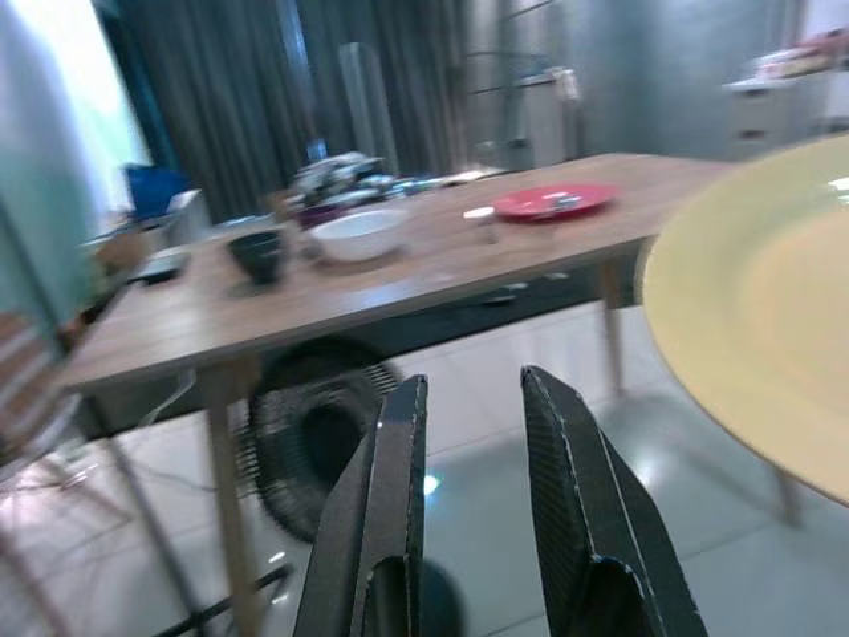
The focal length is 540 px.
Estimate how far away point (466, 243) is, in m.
0.76
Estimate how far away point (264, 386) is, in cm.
75.3
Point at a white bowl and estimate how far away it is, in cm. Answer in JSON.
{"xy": [364, 235], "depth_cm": 75.0}
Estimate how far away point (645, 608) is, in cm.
6.4
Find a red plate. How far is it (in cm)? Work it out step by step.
Position in the image: (561, 199)
Opposite edges: (496, 211), (615, 193)
Span in the image = √((615 - 496)² + (211 - 193)²) = 120 px
True span ≈ 18.8 cm
Distance = focal length · true span / span in the image = 540 · 18.8 / 120 = 84.6 cm
